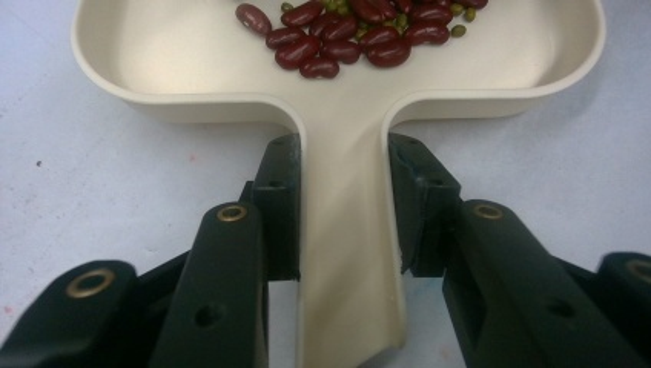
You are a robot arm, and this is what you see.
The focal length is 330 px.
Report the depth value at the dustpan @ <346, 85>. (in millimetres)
111 millimetres.
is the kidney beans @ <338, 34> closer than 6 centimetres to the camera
No.
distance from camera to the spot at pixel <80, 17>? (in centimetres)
9.8 centimetres.
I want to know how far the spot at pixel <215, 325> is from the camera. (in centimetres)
3.7 centimetres.
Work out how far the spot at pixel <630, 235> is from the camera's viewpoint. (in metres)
0.107 metres.
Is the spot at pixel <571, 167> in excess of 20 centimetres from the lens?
No.
